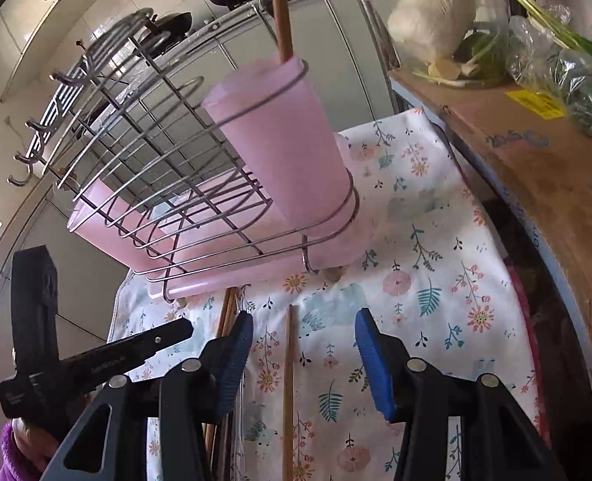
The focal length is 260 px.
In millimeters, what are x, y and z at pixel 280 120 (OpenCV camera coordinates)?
(-8, -58, 118)

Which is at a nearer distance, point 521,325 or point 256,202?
point 521,325

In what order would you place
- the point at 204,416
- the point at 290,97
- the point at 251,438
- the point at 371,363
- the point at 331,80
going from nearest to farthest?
the point at 204,416 → the point at 371,363 → the point at 290,97 → the point at 251,438 → the point at 331,80

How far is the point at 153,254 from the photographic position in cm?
25.1

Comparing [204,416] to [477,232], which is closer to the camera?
[204,416]

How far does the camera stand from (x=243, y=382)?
0.644ft

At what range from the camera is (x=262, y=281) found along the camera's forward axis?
0.23 meters

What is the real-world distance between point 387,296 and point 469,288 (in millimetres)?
65

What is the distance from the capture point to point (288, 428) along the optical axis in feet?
0.52

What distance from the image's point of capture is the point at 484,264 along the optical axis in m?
0.16

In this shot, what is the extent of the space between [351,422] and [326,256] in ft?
0.41

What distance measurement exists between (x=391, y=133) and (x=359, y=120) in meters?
0.78

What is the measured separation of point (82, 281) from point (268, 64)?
1.04 m

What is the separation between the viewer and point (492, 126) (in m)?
0.20

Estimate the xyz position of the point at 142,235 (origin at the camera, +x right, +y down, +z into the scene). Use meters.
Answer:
(-0.163, -0.006, 0.240)

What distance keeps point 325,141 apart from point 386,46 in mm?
412

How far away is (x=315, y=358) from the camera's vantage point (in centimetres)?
18.5

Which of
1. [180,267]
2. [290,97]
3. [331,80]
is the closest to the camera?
[290,97]

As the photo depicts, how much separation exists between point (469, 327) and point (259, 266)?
173 mm

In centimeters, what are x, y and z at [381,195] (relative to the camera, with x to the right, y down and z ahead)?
(8.4, -4.5, 24.6)

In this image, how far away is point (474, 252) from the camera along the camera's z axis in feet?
0.54

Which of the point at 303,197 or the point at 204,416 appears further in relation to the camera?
the point at 303,197

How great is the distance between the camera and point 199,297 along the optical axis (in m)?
0.28
